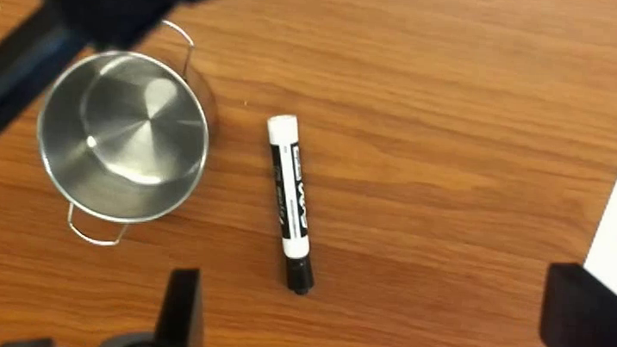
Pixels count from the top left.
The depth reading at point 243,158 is 42.6 cm.
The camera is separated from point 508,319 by 45.5 cm.
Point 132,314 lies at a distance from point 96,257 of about 5.1 cm.
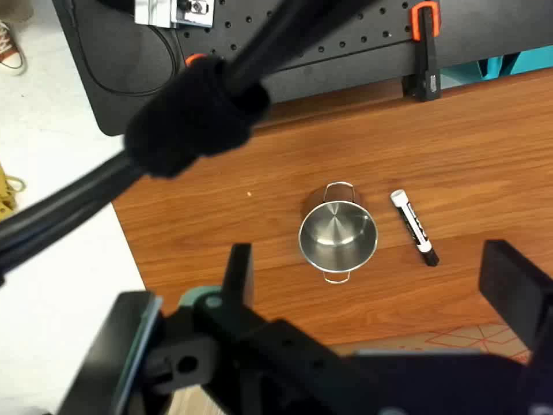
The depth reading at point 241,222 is 60.4 cm.
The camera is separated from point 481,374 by 8.7 cm.
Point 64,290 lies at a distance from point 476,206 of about 153.2 cm.
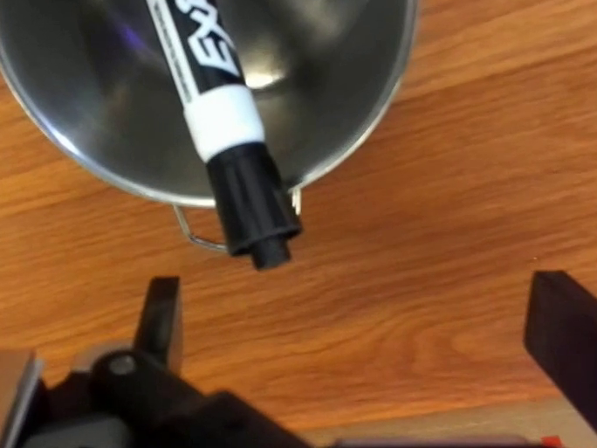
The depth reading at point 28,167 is 25.6 cm.
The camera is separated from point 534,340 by 16.3 cm.
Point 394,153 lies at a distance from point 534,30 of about 6.1 cm.
